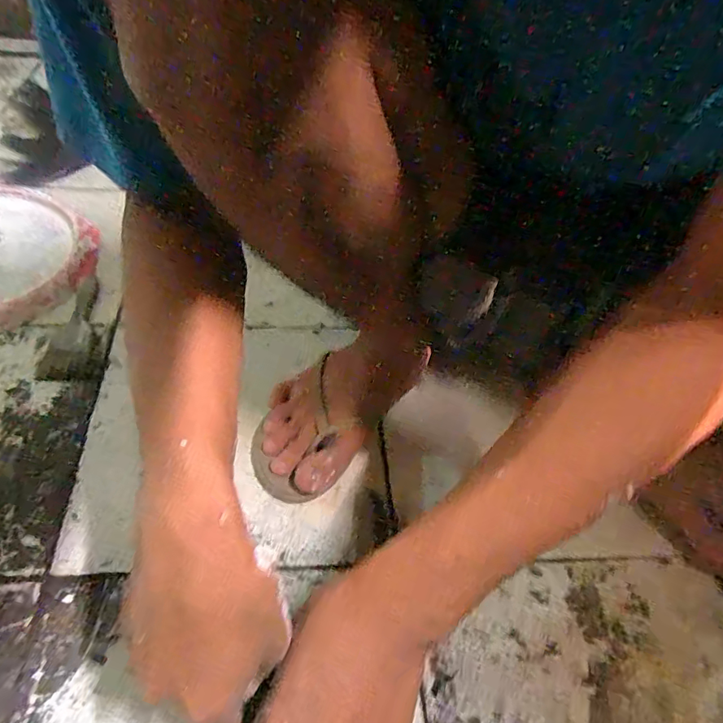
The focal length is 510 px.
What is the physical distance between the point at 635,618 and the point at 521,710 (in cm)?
13.5

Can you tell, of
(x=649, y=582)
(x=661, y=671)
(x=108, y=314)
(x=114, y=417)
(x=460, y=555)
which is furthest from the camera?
(x=108, y=314)

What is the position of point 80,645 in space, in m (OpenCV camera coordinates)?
(-0.220, 0.222, 0.368)

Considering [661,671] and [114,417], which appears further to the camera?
[114,417]

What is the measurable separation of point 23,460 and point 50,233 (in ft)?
1.181

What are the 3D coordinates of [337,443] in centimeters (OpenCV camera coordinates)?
(-2.5, 8.1, 48.1)

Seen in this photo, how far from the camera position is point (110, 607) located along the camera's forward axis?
390 millimetres

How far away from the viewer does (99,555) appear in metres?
0.417

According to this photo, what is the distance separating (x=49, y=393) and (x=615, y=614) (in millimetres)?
587

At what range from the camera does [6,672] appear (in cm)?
34.9

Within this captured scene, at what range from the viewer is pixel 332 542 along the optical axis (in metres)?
0.456

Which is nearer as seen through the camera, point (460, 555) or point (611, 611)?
point (460, 555)

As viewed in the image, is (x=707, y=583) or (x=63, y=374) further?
(x=63, y=374)

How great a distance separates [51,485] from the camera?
45.4cm

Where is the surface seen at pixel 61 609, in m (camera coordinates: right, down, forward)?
(-0.244, 0.202, 0.384)

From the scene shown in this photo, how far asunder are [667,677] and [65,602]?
1.622 feet

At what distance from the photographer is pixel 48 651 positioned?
36.2cm

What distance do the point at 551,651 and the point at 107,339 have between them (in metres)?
0.548

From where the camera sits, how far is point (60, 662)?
0.359 metres

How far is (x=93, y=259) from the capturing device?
654 mm

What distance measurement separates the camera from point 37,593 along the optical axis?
38.9 centimetres

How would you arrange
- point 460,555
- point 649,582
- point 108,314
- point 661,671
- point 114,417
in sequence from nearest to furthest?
1. point 460,555
2. point 661,671
3. point 649,582
4. point 114,417
5. point 108,314

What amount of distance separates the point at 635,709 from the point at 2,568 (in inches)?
20.68
